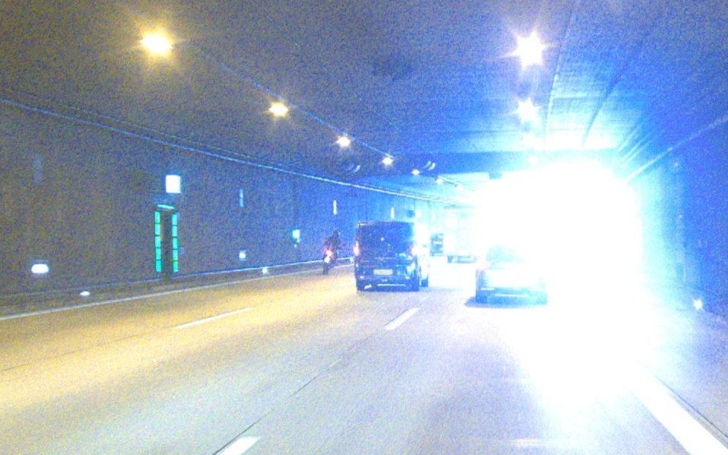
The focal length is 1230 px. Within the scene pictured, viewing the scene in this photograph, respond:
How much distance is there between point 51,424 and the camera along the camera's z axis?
10500 millimetres

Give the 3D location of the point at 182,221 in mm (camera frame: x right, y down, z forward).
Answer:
(-5876, -166, 41257)

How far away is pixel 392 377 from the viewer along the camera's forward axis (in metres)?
14.0

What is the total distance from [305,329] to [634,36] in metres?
8.13

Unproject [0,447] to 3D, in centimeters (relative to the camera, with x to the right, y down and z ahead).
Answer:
(-269, 157, 951)

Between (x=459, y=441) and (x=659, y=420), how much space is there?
6.90 ft

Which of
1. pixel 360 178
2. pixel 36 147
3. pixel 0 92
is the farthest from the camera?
pixel 360 178

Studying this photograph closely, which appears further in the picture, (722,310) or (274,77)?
(274,77)

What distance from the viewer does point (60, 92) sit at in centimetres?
2896

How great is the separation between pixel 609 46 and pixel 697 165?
10.4 m

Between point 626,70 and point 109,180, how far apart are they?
14939mm

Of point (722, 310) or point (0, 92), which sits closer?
point (722, 310)

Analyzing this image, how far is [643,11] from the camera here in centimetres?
2029

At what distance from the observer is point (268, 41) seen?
2288cm

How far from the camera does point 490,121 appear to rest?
39.7m

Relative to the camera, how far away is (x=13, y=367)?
15.1m

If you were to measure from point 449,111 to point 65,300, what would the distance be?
1303 centimetres

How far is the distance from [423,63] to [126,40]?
642 centimetres

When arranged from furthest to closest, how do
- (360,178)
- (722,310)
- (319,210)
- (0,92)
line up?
(360,178), (319,210), (0,92), (722,310)

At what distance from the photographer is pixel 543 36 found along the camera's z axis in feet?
74.9

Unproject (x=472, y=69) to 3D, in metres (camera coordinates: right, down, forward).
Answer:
(2.38, -3.31, 26.88)

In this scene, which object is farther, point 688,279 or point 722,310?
point 688,279

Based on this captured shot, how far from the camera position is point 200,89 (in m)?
29.8
